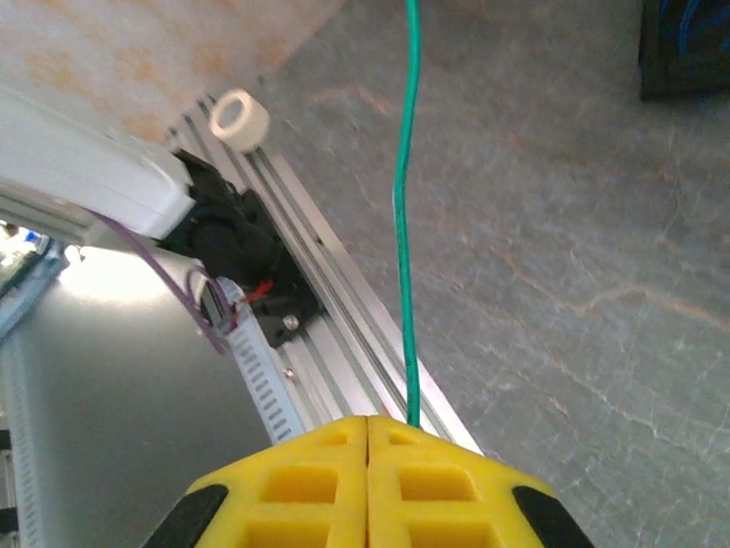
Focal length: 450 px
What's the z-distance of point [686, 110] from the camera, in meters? I'd estimate 0.346 metres.
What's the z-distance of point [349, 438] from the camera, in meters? I'd estimate 0.080 metres.
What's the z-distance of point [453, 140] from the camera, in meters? I'd estimate 0.435 metres.
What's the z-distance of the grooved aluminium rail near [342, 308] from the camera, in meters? I'd estimate 0.436 metres.
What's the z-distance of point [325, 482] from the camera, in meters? I'd estimate 0.072 metres.
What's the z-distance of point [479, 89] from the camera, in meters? I'd estimate 0.439 metres.
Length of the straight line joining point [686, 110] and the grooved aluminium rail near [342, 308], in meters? Just about 0.331 metres.
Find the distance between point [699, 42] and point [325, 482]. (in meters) That's roughly 0.447 metres.
